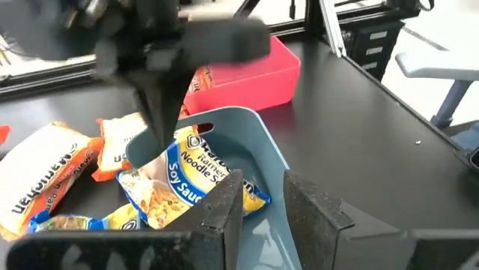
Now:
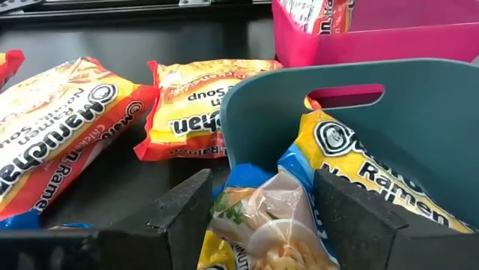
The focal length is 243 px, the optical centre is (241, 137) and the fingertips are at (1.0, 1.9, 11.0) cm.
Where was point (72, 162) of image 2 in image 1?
[58, 190]
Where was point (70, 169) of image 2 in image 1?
[57, 194]
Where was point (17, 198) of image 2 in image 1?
[30, 214]
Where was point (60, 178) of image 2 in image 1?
[52, 200]
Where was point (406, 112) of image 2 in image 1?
[232, 131]
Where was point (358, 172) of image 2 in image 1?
[197, 157]
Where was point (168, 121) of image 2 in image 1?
[110, 156]
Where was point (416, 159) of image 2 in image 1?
[245, 150]
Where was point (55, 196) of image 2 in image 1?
[51, 210]
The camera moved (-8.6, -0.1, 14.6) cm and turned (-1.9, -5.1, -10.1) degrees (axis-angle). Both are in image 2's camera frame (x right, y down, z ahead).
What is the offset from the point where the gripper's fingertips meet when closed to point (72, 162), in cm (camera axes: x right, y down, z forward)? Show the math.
Match in image 1: (58, 190)
Lens distortion: small, but there's too little parallax to triangulate reliably
Estimated depth ≈ 17.1 cm
Right of the camera = (x − centre x) × depth / focal length = (72 − 241) × 17.1 / 243 = -11.9 cm
Down from the camera = (y − centre y) × depth / focal length = (162 − 137) × 17.1 / 243 = 1.8 cm
Offset = (right, down, depth) − fingertips = (-11.9, 1.8, 17.1) − (1.0, 1.9, 11.0) = (-12.9, -0.1, 6.1) cm
Between the fingers? no
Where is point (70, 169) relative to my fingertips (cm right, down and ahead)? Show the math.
Match in image 1: (57, 194)
Lens distortion: small
Without the rotation = (57, 194) rotated by (1.9, 5.1, 10.1) degrees = (84, 153)
Shift in y = 153 − 169 = -16 px
Pixels from centre = 153 − 137 = 16 px
Depth = (focal length × move down − pixels from centre × move ahead) / shift = (243 × (-0.1) − 16 × 14.6) / (-16) = (-24.3 − 233.6) / (-16) = -257.9 / (-16) = 16.1 cm
Right of the camera ≈ -11.5 cm
Down from the camera ≈ 2.2 cm
Offset = (right, down, depth) − fingertips = (-11.5, 2.2, 16.1) − (1.0, 1.9, 11.0) = (-12.5, 0.3, 5.1) cm
Between the fingers? no
